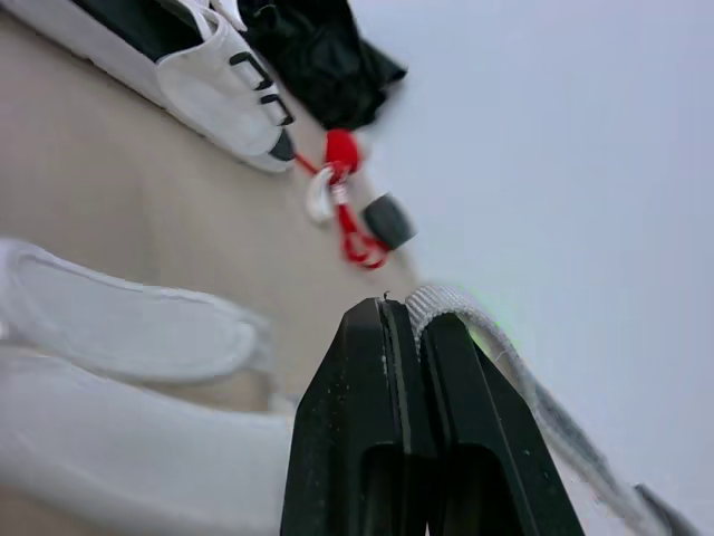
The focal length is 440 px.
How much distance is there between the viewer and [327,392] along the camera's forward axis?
6.6 cm

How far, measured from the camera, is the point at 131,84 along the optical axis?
0.904 ft

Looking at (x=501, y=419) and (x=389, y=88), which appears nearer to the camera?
(x=501, y=419)

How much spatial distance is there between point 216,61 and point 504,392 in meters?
0.279

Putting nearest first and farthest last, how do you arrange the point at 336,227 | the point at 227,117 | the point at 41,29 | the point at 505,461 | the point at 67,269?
the point at 505,461 < the point at 67,269 < the point at 41,29 < the point at 227,117 < the point at 336,227

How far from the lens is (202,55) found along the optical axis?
0.267 m

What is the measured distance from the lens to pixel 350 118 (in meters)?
0.710

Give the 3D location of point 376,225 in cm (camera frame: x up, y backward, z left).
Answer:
(5.5, -56.2, -2.6)

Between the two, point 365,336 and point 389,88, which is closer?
point 365,336

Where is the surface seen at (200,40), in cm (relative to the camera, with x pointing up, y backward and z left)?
(14.9, -28.3, 10.2)

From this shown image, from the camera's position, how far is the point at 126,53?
0.257m

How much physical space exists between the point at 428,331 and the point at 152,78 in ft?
0.908

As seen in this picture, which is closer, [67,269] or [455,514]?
[455,514]

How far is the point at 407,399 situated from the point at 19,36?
0.301 meters

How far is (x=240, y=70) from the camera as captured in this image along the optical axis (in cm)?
28.6

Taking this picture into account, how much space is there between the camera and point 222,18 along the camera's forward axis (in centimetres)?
28.3

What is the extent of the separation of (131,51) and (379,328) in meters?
0.268

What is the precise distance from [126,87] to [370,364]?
31.5cm

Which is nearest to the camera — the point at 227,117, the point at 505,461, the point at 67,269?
the point at 505,461

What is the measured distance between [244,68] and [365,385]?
10.99 inches

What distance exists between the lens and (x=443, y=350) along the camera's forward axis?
2.76 inches

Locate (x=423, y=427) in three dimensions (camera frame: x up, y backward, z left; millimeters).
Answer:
(-22, -60, -9)

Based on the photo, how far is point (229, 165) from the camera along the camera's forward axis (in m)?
0.366
